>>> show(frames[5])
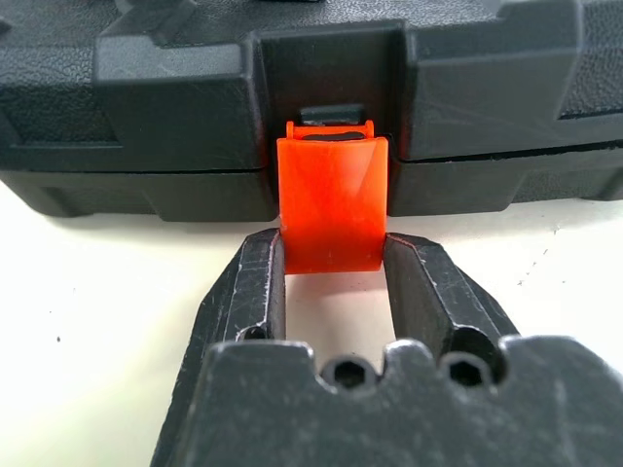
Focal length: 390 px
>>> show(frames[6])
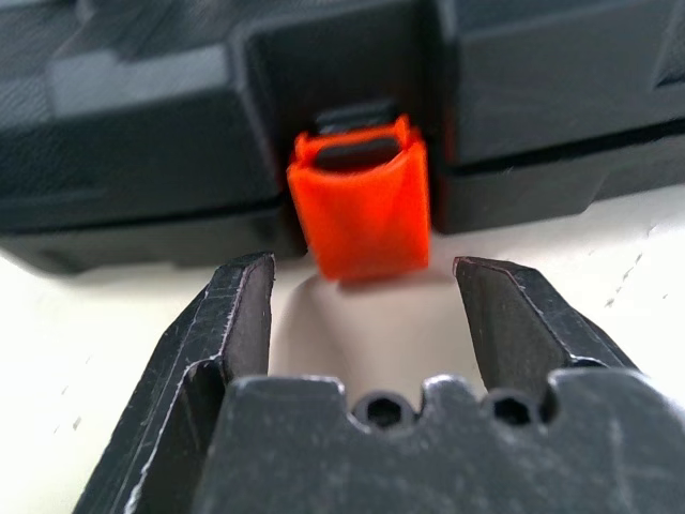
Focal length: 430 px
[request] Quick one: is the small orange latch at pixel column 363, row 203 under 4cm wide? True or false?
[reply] true
